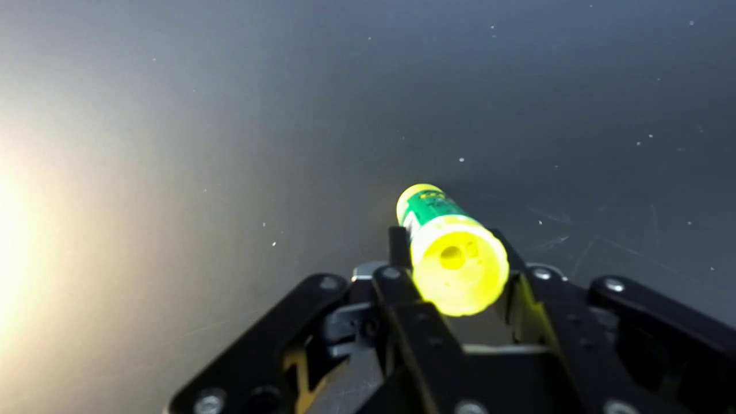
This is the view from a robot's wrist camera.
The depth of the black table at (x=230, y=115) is 241 millimeters.
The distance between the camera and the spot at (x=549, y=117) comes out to 239 millimeters.
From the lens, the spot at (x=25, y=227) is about 251 millimeters away.
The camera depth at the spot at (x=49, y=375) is 264 millimeters.
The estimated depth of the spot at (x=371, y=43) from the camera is 235 millimeters.
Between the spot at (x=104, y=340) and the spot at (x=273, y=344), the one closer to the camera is the spot at (x=273, y=344).
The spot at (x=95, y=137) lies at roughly 243 millimeters from the camera.
